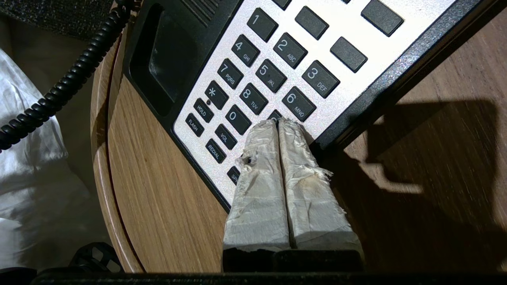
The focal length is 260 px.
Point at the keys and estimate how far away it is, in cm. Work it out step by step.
Location: (273, 75)
Endpoints: (260, 65), (281, 86)
Span in the image = √((281 − 260)² + (86 − 65)²) = 30 px
Real span ≈ 1.5 cm
Distance from the camera = focal length × real span ÷ span in the image = 260 × 1.5 ÷ 30 = 13.0 cm
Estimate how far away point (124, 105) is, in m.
0.243
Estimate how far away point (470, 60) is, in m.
0.119
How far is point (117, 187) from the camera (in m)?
0.261
